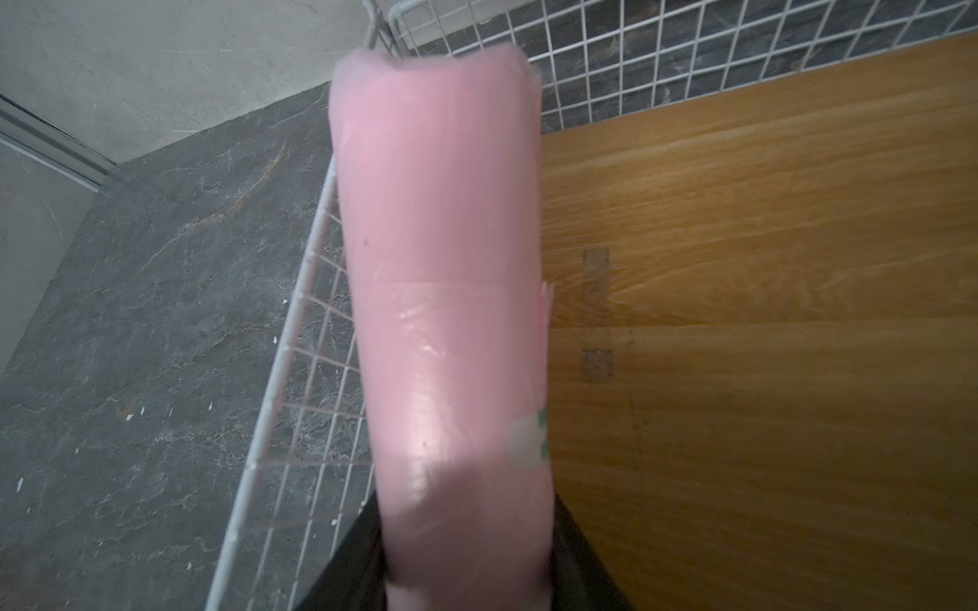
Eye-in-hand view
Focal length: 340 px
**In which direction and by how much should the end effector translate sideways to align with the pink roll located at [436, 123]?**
My estimate is 0.7 cm to the left.

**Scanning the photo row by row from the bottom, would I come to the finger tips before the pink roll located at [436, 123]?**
Yes.

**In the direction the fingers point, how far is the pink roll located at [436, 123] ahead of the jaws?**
About 0.7 cm, forward only.

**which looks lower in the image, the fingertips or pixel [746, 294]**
The fingertips are lower in the image.

